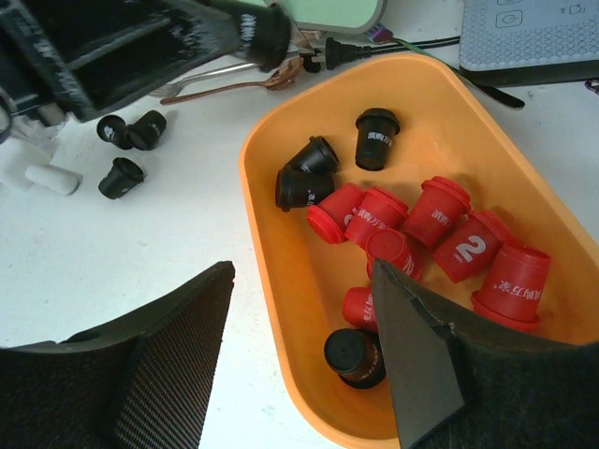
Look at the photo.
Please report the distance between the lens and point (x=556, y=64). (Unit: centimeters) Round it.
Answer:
24cm.
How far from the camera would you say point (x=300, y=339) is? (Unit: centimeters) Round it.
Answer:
22cm.
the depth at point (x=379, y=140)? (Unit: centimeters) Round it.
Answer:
29cm.
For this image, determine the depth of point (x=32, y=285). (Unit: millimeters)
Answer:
406mm.
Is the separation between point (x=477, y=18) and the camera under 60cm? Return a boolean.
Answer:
True
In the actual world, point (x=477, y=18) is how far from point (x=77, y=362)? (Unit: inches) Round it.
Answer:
13in.
